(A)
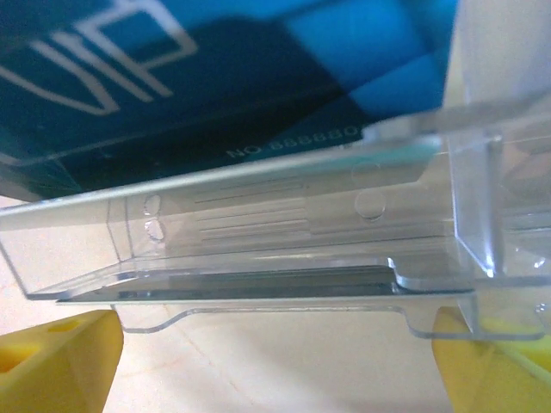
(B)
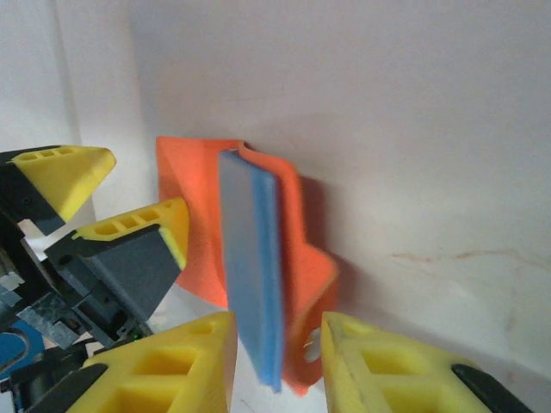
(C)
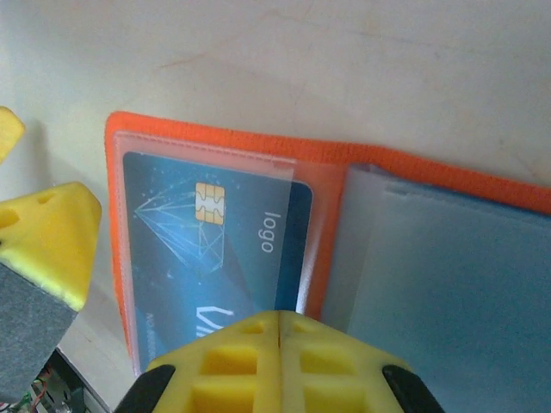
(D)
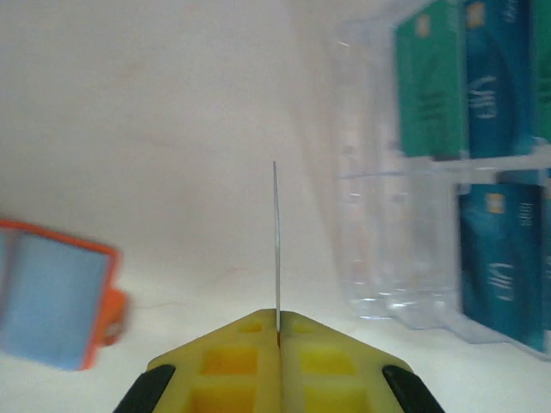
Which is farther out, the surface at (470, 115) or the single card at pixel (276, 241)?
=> The single card at pixel (276, 241)
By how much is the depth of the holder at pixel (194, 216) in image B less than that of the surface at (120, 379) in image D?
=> 6.6 cm
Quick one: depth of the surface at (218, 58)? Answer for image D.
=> 24.5 cm
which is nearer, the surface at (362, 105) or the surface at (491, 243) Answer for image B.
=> The surface at (491, 243)
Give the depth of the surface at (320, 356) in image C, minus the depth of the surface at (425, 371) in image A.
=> -3.6 cm
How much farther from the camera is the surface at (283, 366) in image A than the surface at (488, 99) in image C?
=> 6.0 cm
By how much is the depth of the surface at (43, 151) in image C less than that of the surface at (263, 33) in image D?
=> 4.5 cm
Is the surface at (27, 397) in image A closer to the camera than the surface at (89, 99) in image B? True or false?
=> True
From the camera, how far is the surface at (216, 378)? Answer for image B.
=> 6.8 cm
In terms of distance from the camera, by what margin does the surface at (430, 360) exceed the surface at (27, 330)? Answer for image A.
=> 2.9 cm
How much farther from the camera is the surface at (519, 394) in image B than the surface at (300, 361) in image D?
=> 2.1 cm
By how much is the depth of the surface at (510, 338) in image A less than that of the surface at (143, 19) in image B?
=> 17.6 cm
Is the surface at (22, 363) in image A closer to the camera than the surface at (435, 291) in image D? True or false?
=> True
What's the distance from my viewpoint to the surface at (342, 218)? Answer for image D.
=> 25.8 cm
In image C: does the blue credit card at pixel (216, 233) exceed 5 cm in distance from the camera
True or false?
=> True
